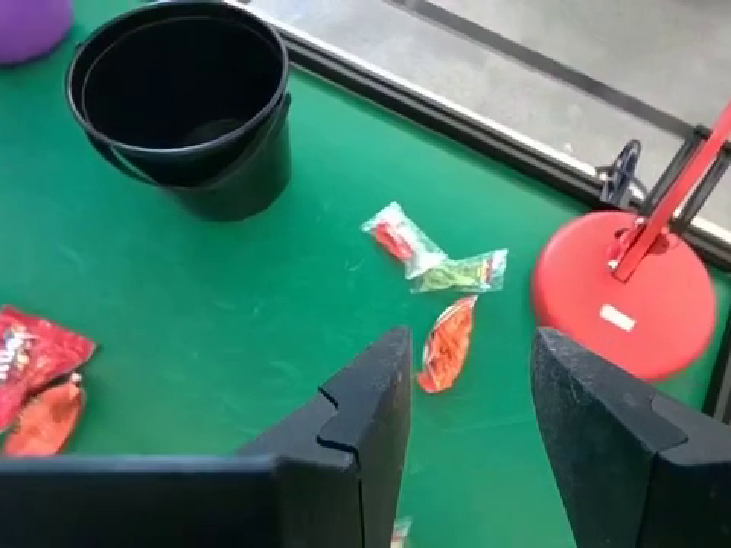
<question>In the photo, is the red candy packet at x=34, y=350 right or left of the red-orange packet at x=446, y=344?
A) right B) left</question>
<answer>B)</answer>
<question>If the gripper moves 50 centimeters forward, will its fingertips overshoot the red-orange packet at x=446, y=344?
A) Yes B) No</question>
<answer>A)</answer>
